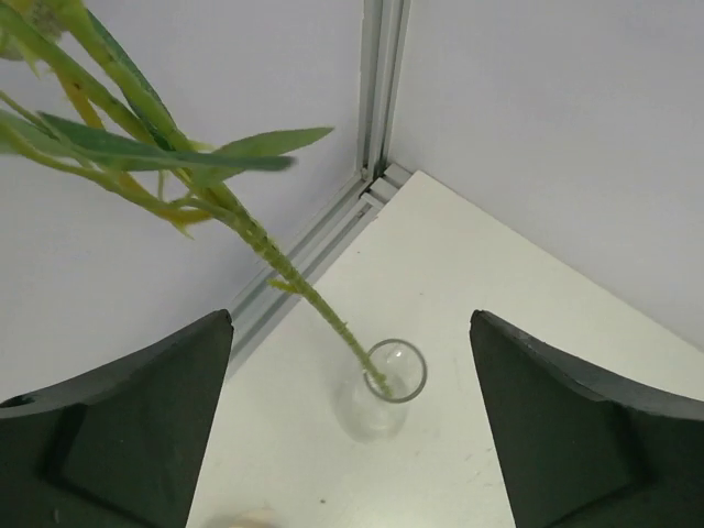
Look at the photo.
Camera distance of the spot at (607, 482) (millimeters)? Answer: 69
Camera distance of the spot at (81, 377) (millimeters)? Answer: 90
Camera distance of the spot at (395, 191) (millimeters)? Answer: 558
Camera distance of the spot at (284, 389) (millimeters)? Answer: 438
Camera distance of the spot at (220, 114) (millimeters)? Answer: 324
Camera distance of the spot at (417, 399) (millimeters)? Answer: 436
